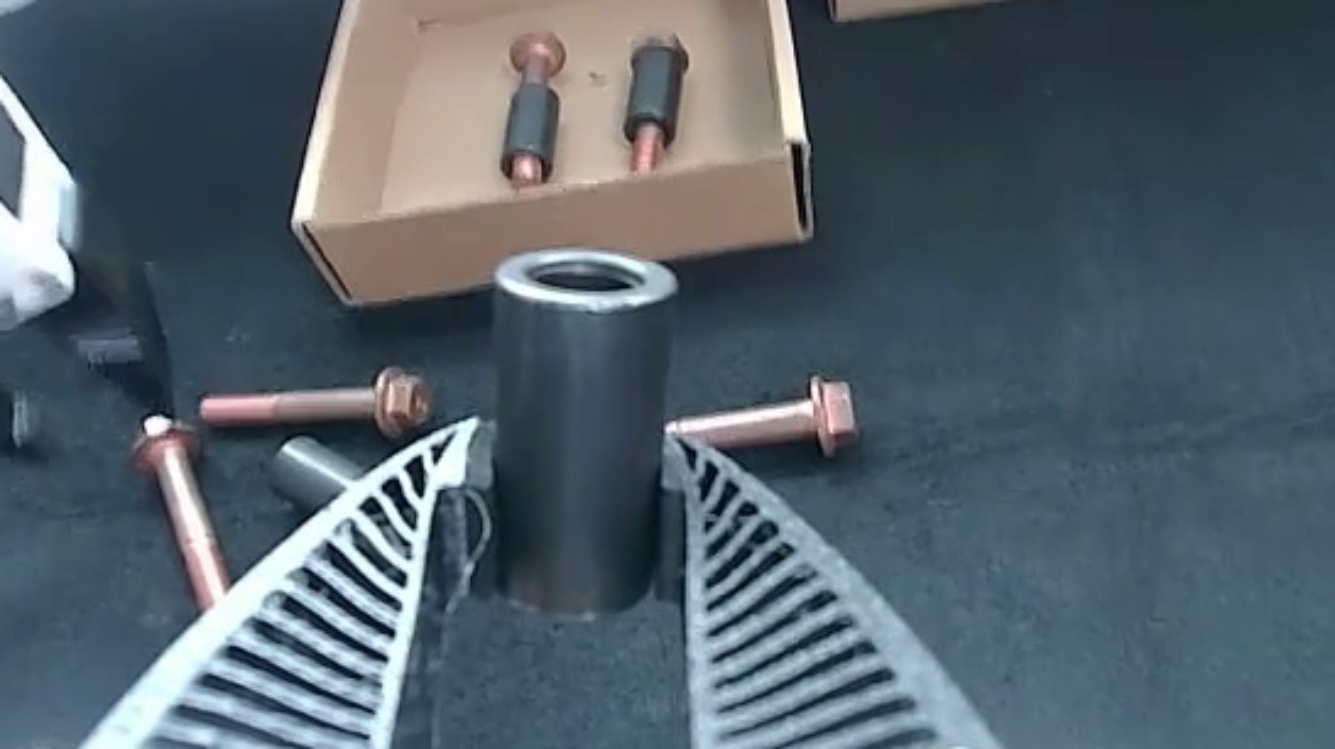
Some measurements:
Question: From this vantage point, how far off is the sleeve at (581, 361)? (Unit: centimetres)
Answer: 11.7 cm

Question: What's the grasp width for the sleeve at (581, 361)? (Unit: centimetres)
Answer: 1.8 cm

Question: In the real world, how long is the sleeve at (581, 361)? (Unit: centimetres)
Answer: 4.2 cm

